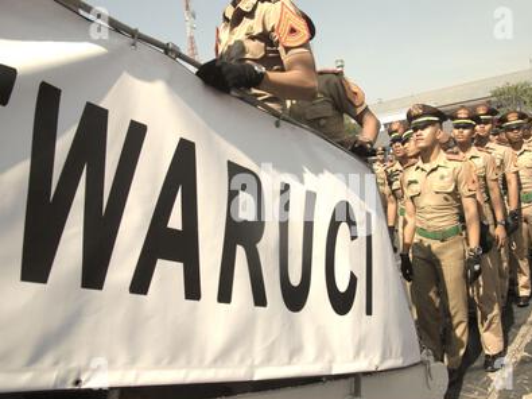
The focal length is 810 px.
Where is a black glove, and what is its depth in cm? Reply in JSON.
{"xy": [230, 76], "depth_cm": 279.0}
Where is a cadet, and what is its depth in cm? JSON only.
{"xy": [439, 237], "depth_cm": 456.8}
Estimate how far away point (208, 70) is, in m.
2.771
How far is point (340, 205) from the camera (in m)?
3.128
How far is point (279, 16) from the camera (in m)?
3.203
